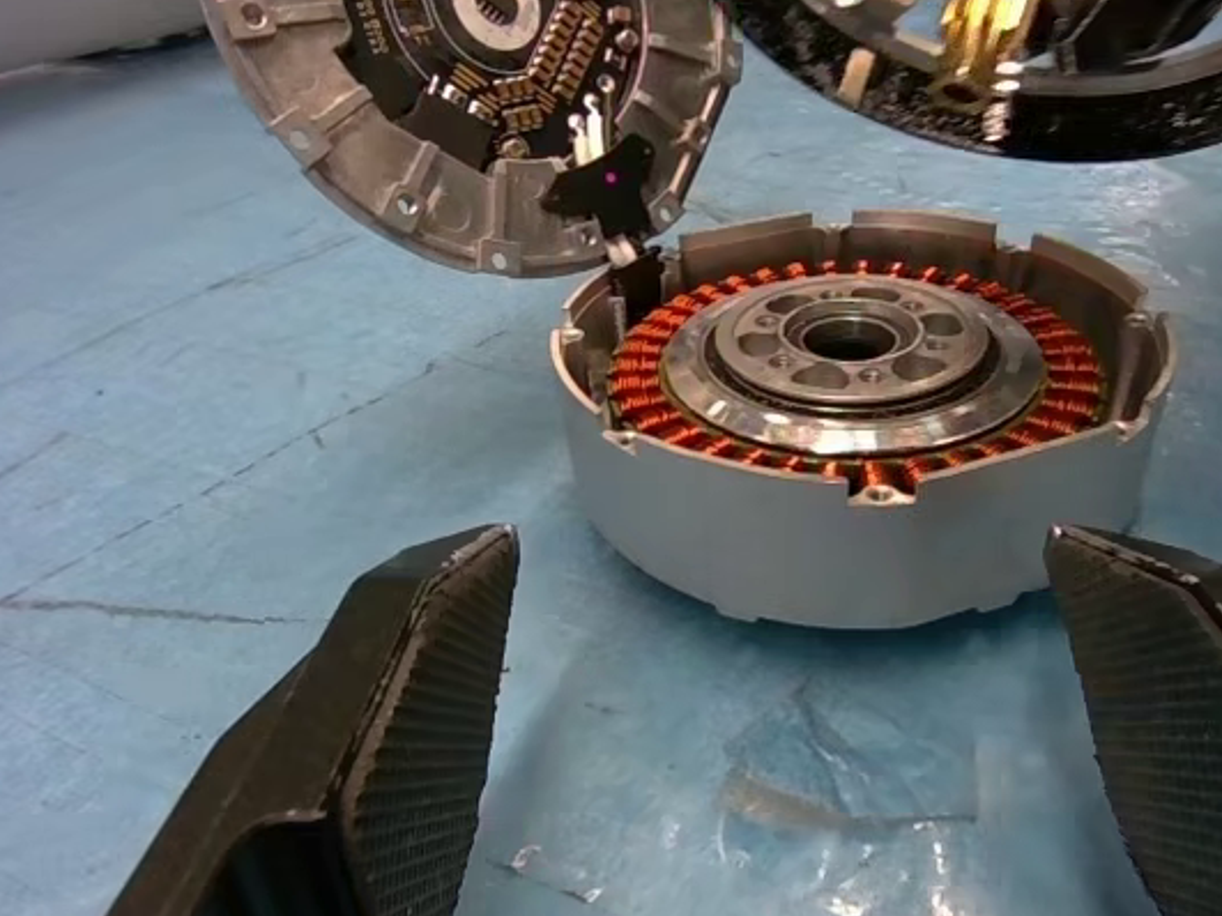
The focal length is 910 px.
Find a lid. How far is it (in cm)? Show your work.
Pixel: (426, 65)
Opposite edges: (249, 102), (723, 102)
Span in pixels = 723 - 249 = 474 px
Real span ~ 8.3 cm
Depth = focal length * real span / span in pixels = 910 * 8.3 / 474 = 15.9 cm
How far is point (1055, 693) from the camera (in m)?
0.121
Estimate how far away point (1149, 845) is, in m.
0.086
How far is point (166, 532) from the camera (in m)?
0.161
